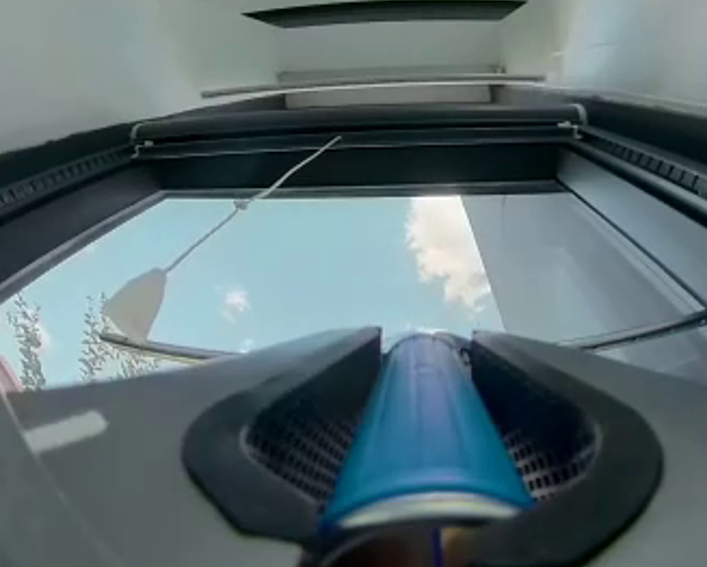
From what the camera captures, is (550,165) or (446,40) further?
(446,40)

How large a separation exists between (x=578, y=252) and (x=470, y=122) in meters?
0.206

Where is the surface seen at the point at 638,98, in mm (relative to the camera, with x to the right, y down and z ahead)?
(332, -195, 245)

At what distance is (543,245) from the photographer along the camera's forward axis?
13.30 inches

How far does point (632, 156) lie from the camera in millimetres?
218

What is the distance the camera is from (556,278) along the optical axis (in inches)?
11.89

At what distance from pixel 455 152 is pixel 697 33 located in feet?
1.007

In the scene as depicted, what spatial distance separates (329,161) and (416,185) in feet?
0.397

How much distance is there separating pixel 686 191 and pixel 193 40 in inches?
33.18

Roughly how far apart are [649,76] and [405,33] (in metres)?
0.883

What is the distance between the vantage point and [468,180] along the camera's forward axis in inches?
15.94

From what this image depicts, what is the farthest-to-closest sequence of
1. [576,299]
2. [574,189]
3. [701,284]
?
[574,189], [576,299], [701,284]

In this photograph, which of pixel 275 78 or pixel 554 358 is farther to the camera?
pixel 275 78

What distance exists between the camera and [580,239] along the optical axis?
1.052 ft

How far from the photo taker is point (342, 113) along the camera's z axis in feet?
1.263

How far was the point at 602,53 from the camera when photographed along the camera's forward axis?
298mm

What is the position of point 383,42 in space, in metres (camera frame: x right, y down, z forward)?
(0.070, -0.781, 0.876)

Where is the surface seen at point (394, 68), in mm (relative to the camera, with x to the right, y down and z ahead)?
(112, -696, 907)

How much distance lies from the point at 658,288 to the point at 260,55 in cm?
106.2

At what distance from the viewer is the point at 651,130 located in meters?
0.220

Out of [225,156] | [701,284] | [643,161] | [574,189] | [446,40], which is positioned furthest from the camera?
[446,40]

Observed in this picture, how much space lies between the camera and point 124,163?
1.436 ft

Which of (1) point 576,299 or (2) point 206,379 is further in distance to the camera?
(1) point 576,299
